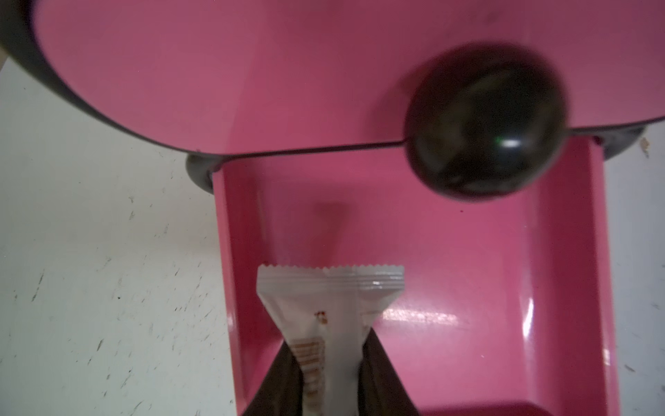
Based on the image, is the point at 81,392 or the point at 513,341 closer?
the point at 513,341

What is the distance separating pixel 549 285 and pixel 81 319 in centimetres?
33.1

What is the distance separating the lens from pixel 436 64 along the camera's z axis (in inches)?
1.96

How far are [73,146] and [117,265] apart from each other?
5.15 inches

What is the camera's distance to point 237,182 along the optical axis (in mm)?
112

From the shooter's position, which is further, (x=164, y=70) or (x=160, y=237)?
(x=160, y=237)

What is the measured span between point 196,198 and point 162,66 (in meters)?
0.188

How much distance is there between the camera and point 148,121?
0.061m

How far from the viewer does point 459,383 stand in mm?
132

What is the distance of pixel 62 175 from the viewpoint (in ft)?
0.733

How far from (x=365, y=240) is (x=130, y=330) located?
0.203 meters

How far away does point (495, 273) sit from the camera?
0.131 m

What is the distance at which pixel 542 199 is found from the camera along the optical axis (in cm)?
12.2

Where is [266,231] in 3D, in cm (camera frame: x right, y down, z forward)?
(-3.7, 1.3, 13.2)

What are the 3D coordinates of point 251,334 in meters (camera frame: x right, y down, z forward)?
(-0.039, 0.059, 0.114)

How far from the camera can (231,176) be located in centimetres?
10.8

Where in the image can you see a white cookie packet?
[329,317]

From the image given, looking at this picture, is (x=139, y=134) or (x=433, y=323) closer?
(x=139, y=134)
